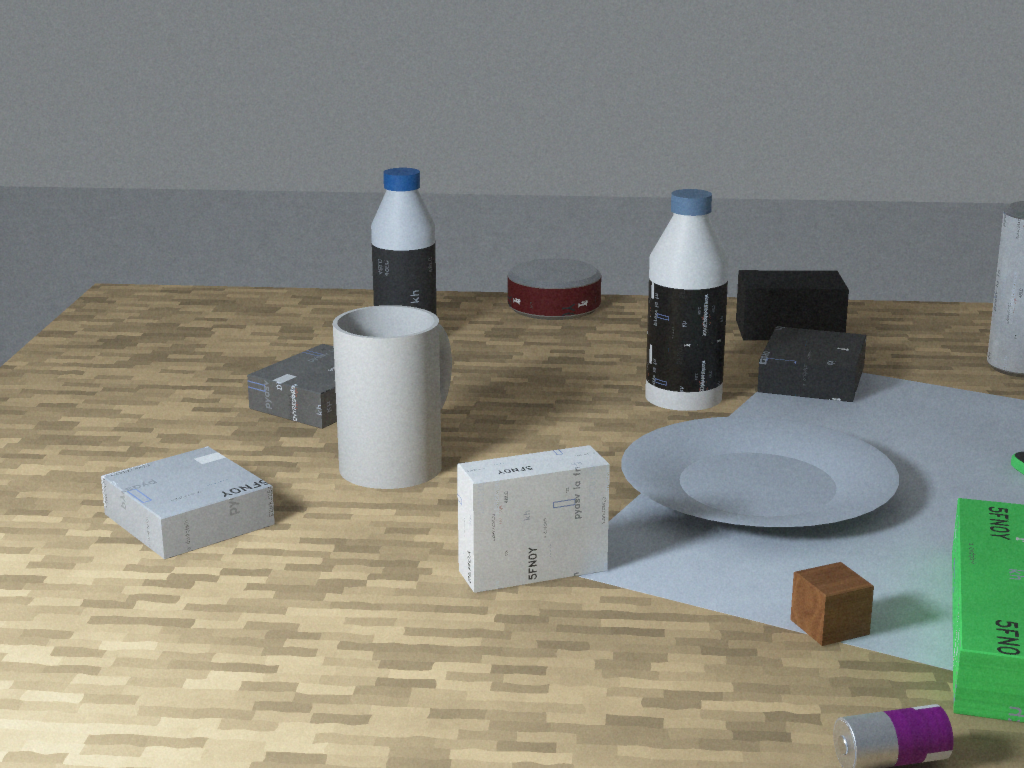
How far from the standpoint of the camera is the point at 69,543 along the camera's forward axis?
967 millimetres

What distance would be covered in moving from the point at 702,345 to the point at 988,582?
14.50 inches

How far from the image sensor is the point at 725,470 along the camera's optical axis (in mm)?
1060

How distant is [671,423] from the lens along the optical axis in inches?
45.37

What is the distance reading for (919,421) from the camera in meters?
1.155

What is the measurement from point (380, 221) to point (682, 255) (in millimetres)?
273

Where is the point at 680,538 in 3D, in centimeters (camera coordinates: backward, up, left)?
(-97.2, -9.7, -10.6)

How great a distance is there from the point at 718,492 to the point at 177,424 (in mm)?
407

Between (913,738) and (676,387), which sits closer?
(913,738)

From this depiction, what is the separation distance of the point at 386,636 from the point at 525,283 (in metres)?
0.574

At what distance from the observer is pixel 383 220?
4.178ft

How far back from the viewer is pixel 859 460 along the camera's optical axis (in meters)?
1.056

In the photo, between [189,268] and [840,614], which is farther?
[189,268]

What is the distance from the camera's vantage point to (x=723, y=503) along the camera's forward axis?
1.011 meters

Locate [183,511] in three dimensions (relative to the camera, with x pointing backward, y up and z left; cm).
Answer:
(-94.5, -7.8, 20.0)

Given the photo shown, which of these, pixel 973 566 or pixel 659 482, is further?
pixel 659 482

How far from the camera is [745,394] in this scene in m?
1.209

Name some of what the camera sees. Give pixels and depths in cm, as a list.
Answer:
- mug (390, 394): 102.0 cm
